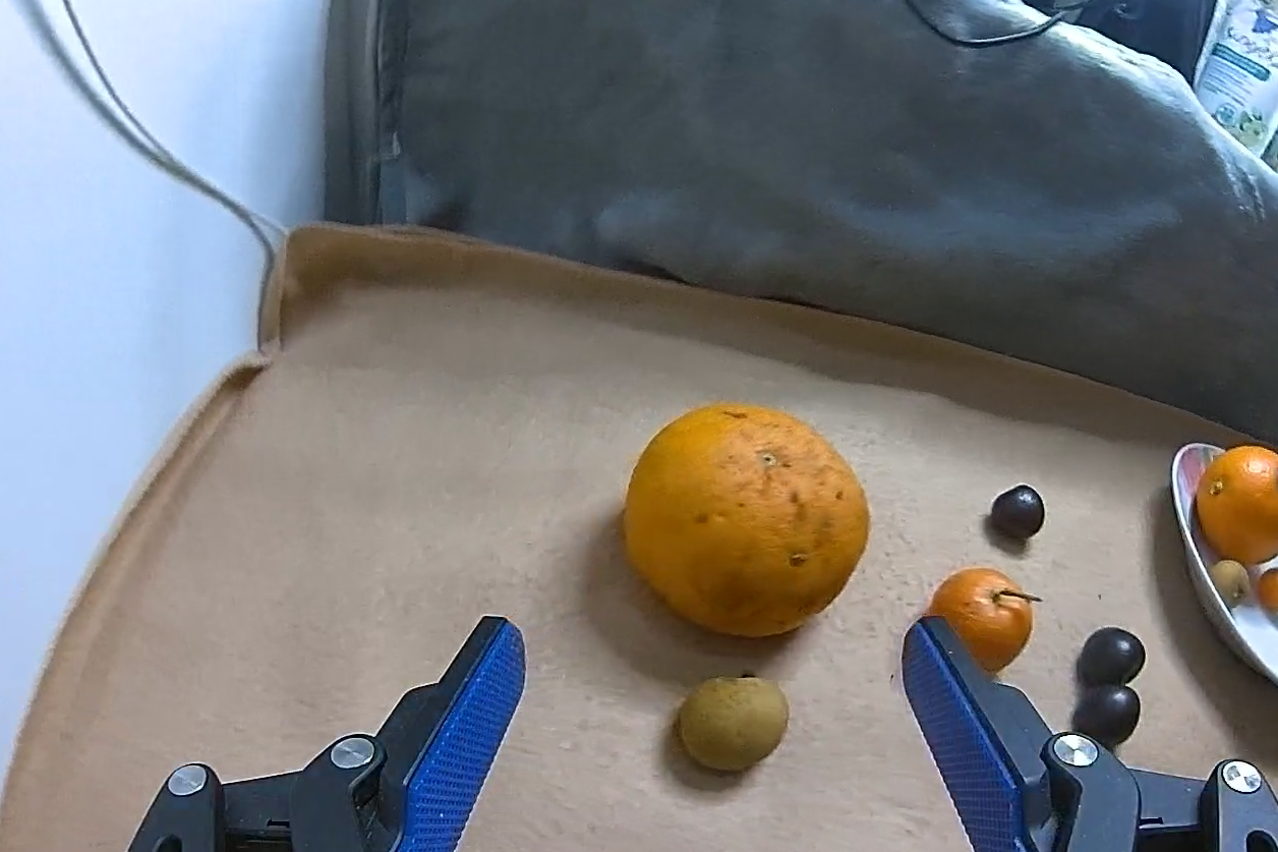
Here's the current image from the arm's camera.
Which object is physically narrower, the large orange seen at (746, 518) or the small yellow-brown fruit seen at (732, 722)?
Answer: small yellow-brown fruit
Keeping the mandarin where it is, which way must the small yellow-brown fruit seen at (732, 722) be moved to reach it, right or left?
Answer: right
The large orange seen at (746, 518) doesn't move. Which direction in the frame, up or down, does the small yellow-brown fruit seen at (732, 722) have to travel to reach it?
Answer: up
